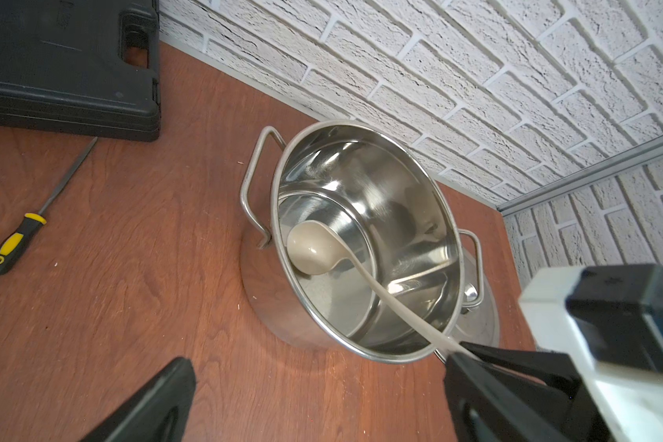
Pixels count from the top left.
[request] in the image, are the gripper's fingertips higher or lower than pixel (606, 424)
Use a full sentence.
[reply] In the image, the gripper's fingertips appear higher than pixel (606, 424).
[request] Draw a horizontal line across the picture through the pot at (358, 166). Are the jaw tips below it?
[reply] Yes.
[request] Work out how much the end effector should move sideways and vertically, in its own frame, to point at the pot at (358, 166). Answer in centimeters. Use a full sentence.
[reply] It's 5.6 centimetres to the right and 3.4 centimetres down in the gripper's frame.
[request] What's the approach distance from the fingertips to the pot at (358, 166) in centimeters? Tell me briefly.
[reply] I'd say 32.4 centimetres.
